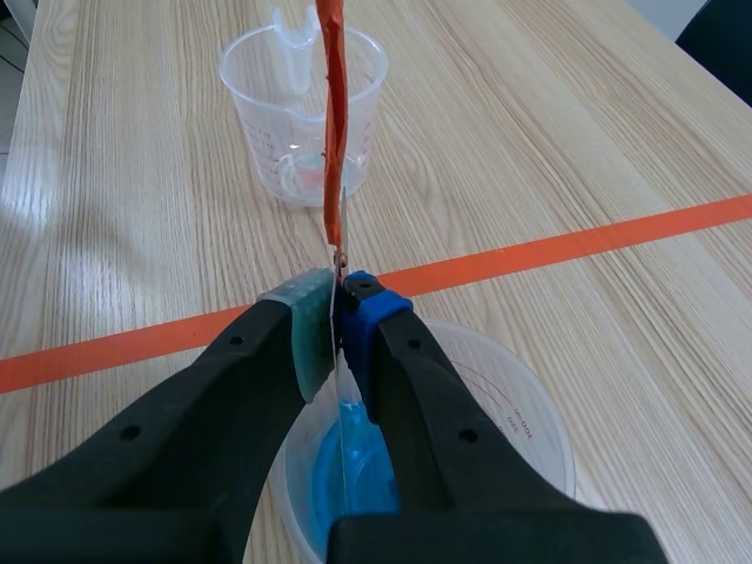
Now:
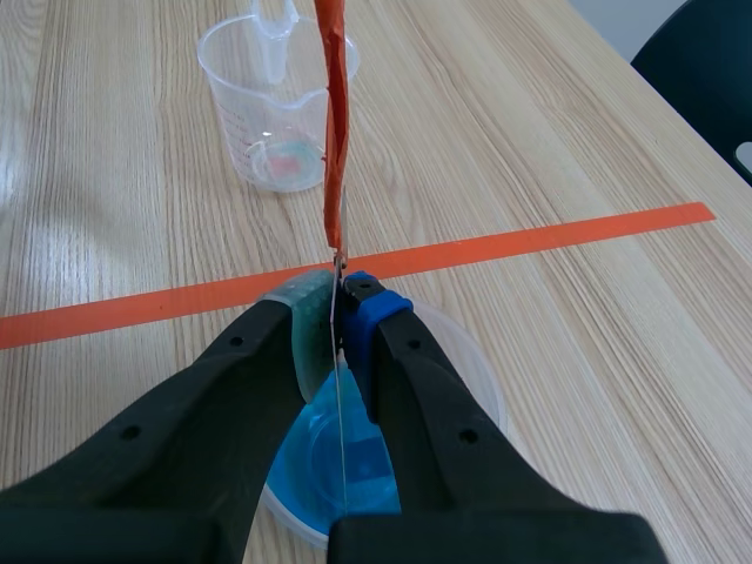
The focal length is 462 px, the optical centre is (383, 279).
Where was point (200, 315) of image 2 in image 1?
hidden
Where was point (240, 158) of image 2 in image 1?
[268, 174]
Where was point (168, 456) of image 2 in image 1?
on the gripper
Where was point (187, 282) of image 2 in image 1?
[219, 307]
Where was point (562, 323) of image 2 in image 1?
[619, 334]
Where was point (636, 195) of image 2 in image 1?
[692, 188]
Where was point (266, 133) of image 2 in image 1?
[293, 146]
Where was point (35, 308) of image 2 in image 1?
[71, 340]
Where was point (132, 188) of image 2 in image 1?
[161, 211]
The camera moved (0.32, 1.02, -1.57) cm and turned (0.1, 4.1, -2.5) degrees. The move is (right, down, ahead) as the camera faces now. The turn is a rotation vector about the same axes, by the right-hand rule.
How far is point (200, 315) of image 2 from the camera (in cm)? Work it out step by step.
Match in image 1: hidden, so can't triangulate
Depth ~ 26.4 cm
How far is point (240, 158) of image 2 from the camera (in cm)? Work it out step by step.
Match in image 1: (268, 174)
Lens distortion: small
With the camera's turn undone = (268, 174) rotated by (-0.1, -4.1, 2.5) degrees = (237, 167)
Shift in y = 167 - 158 = 9 px, too small to triangulate
Depth ~ 30.3 cm
